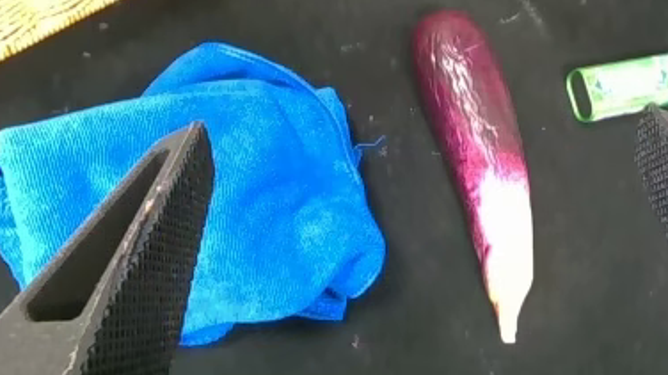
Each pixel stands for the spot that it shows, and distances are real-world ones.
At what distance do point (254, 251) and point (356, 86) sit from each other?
0.381 feet

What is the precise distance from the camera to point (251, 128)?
0.257m

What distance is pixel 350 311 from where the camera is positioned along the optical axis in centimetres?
28.7

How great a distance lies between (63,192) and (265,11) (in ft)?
0.487

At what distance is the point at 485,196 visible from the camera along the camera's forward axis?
0.279 m

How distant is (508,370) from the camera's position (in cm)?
29.0

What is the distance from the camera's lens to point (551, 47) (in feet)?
1.092

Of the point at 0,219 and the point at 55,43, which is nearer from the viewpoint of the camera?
the point at 0,219

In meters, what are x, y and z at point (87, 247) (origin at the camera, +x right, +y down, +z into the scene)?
(-0.037, 0.009, 0.091)

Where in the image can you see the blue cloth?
(276,205)

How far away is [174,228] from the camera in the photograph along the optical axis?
10.5 centimetres

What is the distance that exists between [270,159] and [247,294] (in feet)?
0.197

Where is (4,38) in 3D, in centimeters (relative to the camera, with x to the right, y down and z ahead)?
(-15.5, -7.1, 27.8)

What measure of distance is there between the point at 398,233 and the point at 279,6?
5.53 inches

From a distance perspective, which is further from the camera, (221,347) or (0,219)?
(221,347)

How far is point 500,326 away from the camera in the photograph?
0.293 metres

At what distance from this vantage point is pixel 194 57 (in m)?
0.280

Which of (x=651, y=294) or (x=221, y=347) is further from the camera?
(x=651, y=294)
